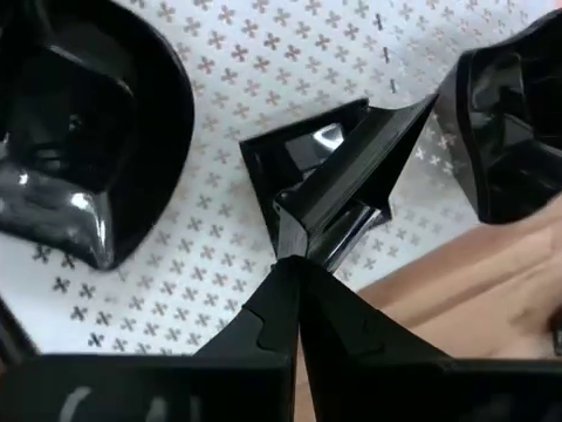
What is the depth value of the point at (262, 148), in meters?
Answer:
0.16 meters
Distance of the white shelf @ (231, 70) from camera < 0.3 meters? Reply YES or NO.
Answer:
YES
